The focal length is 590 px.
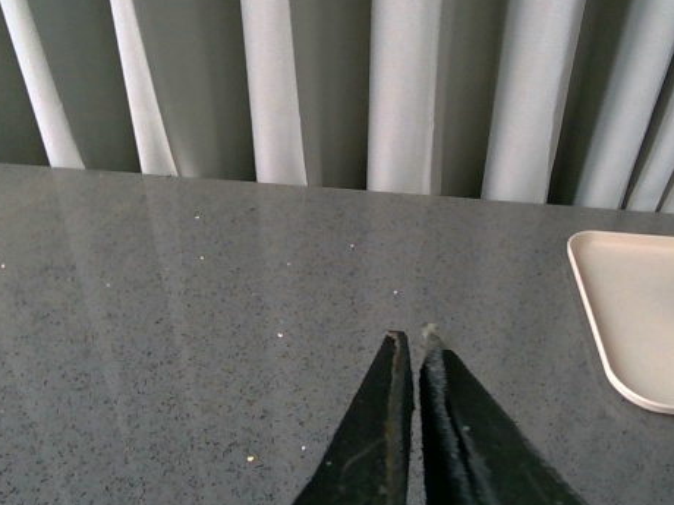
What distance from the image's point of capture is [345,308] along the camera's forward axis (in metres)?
0.49

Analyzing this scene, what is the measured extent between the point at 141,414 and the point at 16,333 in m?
0.15

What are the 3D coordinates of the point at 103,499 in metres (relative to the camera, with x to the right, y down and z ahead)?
(-0.135, 0.143, 0.348)

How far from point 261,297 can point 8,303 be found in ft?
0.69

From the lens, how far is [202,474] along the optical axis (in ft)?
1.18

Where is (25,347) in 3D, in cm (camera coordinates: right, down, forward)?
(-23.7, 7.2, 45.3)

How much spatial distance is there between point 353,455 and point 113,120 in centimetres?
69.8

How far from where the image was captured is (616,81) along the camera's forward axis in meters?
0.56

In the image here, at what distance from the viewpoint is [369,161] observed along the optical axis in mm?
664

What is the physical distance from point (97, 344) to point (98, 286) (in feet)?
0.26

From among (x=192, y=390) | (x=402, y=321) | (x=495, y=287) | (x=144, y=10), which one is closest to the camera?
(x=192, y=390)

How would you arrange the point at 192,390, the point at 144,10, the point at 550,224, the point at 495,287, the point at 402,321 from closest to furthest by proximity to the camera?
the point at 192,390
the point at 402,321
the point at 495,287
the point at 144,10
the point at 550,224

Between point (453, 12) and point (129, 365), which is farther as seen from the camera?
point (453, 12)

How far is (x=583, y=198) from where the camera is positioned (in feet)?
2.12

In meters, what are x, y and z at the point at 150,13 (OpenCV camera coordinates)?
(-0.180, -0.231, 0.559)

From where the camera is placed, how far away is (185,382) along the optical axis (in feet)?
1.38

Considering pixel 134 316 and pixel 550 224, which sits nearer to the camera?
pixel 134 316

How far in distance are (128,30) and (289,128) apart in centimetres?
18.5

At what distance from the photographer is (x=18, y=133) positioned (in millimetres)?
728

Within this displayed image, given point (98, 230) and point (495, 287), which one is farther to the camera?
point (98, 230)

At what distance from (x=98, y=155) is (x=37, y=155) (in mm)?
100

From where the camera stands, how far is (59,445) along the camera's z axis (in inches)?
14.89

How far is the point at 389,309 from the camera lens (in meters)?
0.49
